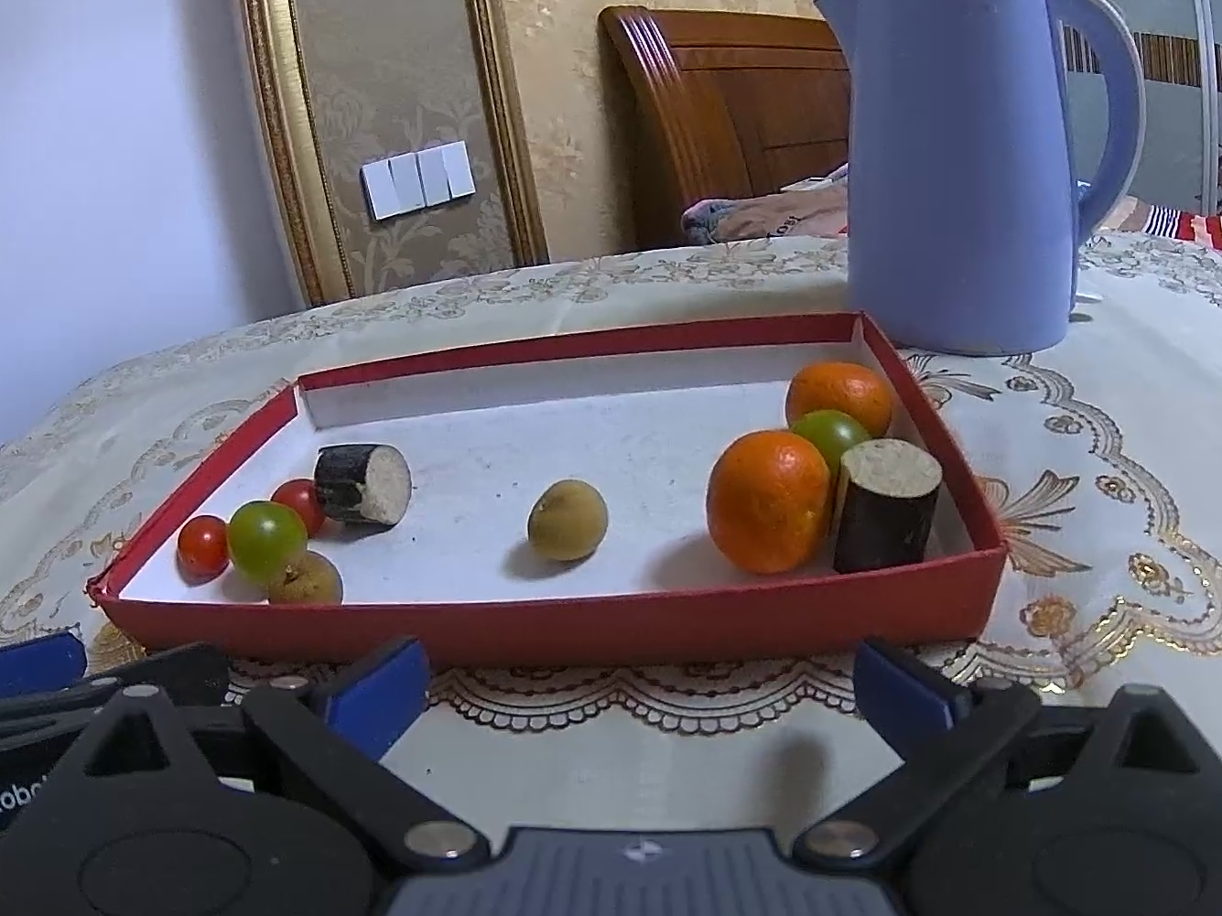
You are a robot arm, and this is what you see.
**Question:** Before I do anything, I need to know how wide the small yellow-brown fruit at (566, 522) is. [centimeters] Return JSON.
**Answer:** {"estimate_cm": 2.6}

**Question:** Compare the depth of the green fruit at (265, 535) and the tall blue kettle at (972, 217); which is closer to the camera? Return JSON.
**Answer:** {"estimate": "green fruit"}

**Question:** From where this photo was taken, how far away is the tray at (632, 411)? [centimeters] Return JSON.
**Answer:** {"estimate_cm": 33.4}

